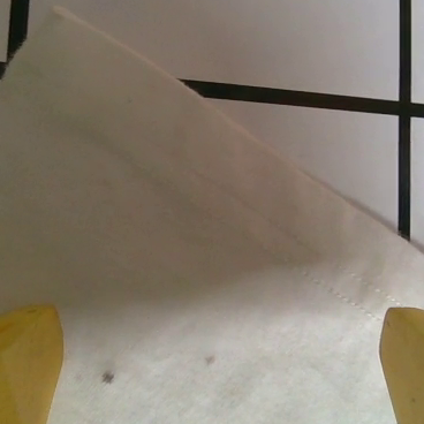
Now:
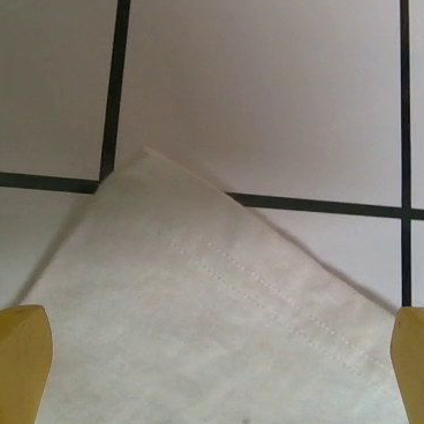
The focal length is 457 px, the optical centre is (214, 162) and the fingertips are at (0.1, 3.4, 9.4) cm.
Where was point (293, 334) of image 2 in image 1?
[267, 255]
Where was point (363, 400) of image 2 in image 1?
[354, 331]
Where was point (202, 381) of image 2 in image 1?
[152, 313]
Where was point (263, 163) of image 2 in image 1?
[228, 48]
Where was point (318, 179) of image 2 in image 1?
[299, 69]
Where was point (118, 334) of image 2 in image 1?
[43, 255]
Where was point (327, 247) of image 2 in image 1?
[310, 147]
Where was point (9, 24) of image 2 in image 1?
out of view
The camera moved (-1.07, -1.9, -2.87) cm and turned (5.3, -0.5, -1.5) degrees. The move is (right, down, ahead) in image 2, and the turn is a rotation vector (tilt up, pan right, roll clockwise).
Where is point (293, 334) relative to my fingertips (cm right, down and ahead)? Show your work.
Same point in image 1: (267, 255)
Lens distortion: small
Corrected for the turn = (267, 255) rotated by (-5.3, 0.5, 1.5) degrees = (269, 302)
Shift in y = 302 - 334 = -32 px
Pixels from centre = 302 - 162 = 140 px
Depth = (focal length * move down - pixels from centre * move ahead) / shift = (457 * (-1.9) - 140 * (-2.87)) / (-32) = (-868.3 - (-401.8)) / (-32) = -466.5 / (-32) = 14.6 cm
Right of the camera = (x - centre x) * depth / focal length = (293 - 214) * 14.6 / 457 = 2.5 cm
Down from the camera = (y - centre y) * depth / focal length = (334 - 162) * 14.6 / 457 = 5.5 cm
Offset = (right, down, depth) - fingertips = (2.5, 5.5, 14.6) - (0.1, 3.4, 9.4) = (2.4, 2.1, 5.2) cm
Between the fingers? no
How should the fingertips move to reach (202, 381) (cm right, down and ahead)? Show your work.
Same point in image 1: (152, 313)
Lens distortion: small
Corrected for the turn = (152, 313) rotated by (-5.3, 0.5, 1.5) degrees = (149, 360)
Shift in x = 149 - 202 = -53 px
Pixels from centre = 149 - 214 = -65 px
Depth = (focal length * move right - pixels from centre * move ahead) / shift = (457 * (-1.07) - (-65) * (-2.87)) / (-53) = (-488.99 - 186.55) / (-53) = -675.54 / (-53) = 12.7 cm
Right of the camera = (x - centre x) * depth / focal length = (202 - 214) * 12.7 / 457 = -0.3 cm
Down from the camera = (y - centre y) * depth / focal length = (381 - 162) * 12.7 / 457 = 6.1 cm
Offset = (right, down, depth) - fingertips = (-0.3, 6.1, 12.7) - (0.1, 3.4, 9.4) = (-0.4, 2.7, 3.3) cm
Between the fingers? no
